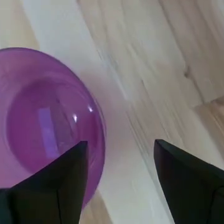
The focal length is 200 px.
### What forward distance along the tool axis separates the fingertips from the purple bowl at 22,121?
Roughly 6.5 cm.

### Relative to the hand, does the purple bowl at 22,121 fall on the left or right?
Easy: left.

